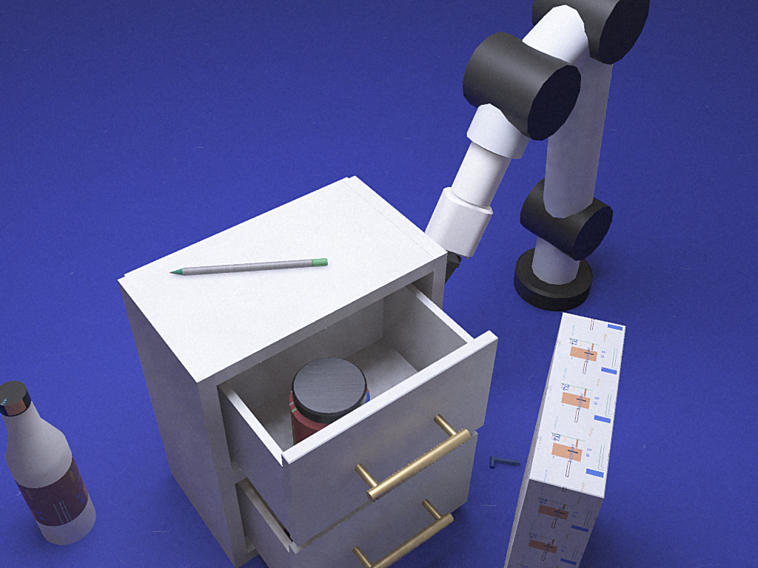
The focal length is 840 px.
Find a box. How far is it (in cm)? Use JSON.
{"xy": [568, 447], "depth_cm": 67.2}
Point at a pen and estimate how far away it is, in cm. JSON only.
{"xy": [252, 267], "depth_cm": 78.6}
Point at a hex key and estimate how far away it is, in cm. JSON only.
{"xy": [502, 461], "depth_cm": 101.4}
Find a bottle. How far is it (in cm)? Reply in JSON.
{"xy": [44, 470], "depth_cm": 83.9}
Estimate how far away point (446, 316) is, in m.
0.812
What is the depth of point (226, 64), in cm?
169.1
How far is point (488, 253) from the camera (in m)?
1.293
